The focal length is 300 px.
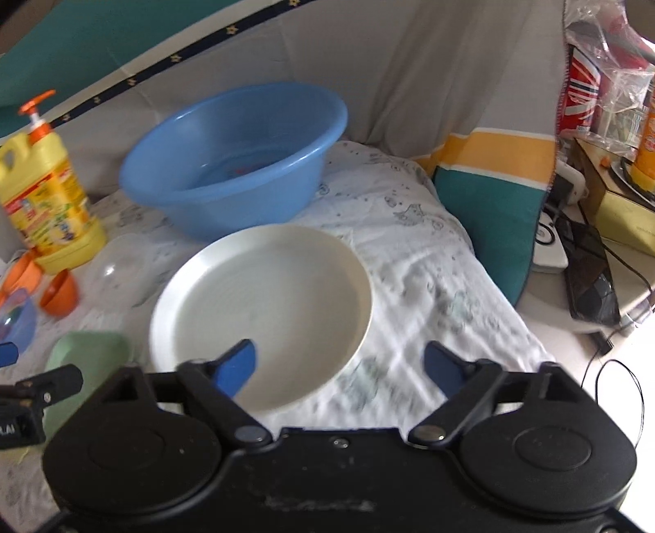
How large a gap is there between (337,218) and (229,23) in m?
0.313

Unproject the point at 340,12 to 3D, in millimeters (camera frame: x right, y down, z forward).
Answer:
(2, -344, 297)

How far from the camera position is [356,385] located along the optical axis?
0.197 m

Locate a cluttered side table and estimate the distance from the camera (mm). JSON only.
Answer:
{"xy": [550, 298], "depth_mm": 285}

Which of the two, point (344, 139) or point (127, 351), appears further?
point (344, 139)

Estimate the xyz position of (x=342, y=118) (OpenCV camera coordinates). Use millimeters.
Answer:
(4, -154, 283)

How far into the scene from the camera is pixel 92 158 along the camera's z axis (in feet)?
1.222

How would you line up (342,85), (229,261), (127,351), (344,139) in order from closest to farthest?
(127,351)
(229,261)
(342,85)
(344,139)

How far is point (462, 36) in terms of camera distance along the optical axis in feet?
0.983

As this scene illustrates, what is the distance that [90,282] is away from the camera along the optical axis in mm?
296

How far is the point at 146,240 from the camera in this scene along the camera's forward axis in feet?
1.080

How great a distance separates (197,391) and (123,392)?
0.025 m

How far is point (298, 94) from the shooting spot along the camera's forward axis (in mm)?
357

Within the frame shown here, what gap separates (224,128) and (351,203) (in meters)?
0.241

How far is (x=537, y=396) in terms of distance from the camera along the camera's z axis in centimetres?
6.4

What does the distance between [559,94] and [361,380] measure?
0.323 meters

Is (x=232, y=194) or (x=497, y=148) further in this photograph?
(x=497, y=148)

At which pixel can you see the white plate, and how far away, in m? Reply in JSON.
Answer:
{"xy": [262, 304], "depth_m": 0.254}

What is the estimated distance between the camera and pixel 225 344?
22.9 centimetres
